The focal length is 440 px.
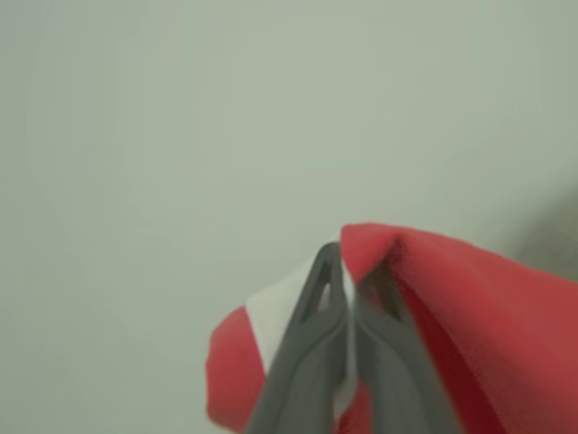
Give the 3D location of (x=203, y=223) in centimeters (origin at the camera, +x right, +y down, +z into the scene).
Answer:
(-8.7, 0.7, 48.0)

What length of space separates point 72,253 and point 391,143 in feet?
1.171

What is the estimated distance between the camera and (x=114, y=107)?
40.8cm

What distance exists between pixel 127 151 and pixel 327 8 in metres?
0.237

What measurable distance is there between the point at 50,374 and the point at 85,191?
0.660 ft

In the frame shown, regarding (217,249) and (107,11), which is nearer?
(107,11)

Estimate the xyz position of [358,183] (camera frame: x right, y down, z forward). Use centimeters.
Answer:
(8.6, -3.9, 53.0)

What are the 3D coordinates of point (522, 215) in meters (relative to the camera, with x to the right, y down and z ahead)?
(0.376, 0.000, 0.662)

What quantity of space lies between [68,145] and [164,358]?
25.9 cm

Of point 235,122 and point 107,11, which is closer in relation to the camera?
point 107,11

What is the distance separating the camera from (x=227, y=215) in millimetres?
486

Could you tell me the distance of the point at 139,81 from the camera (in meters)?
0.406

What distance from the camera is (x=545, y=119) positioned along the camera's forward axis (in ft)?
1.954

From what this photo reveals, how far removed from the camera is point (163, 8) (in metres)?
0.387

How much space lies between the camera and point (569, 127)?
620mm

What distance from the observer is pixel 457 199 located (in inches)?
23.47

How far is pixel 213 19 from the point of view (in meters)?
0.403

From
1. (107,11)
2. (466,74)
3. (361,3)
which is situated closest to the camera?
(107,11)

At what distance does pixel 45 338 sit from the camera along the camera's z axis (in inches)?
18.52

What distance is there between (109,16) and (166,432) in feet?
1.545

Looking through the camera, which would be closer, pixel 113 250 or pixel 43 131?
pixel 43 131

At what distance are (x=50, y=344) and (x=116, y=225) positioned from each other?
0.140 metres

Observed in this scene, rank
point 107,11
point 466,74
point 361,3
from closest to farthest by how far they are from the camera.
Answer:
point 107,11 < point 361,3 < point 466,74
